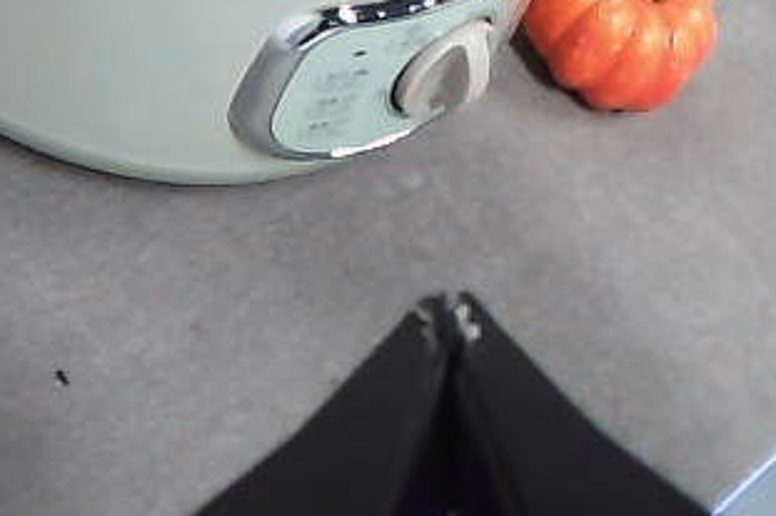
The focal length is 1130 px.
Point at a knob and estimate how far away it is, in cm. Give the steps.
Position in the image: (442, 78)
Endpoints: (395, 99), (491, 51)
Size in pixels = sqrt((491 - 395)^2 + (99 - 51)^2) = 107 px
True size: about 3.4 cm
Distance from the camera = focal length * true size / size in pixels = 1130 * 3.4 / 107 = 35.9 cm
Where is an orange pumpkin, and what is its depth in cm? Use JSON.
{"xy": [620, 21], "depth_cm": 46.0}
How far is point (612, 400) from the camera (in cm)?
40.9
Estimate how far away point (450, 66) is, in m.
0.34
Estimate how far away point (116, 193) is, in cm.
38.9
